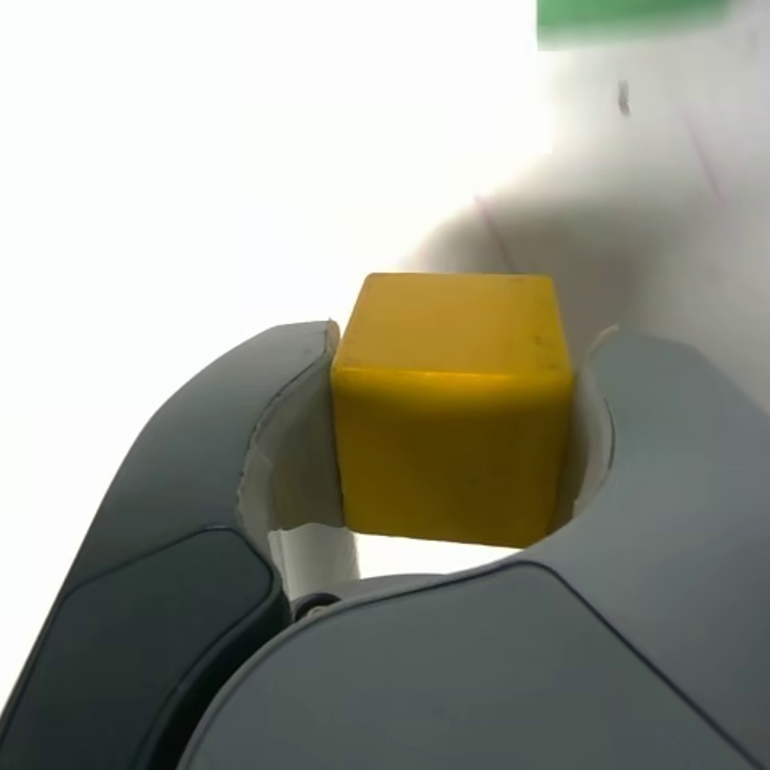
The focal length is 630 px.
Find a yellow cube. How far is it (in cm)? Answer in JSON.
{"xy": [451, 405], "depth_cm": 10.1}
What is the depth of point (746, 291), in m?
0.195
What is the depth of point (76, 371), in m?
0.276
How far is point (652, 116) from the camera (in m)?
0.180
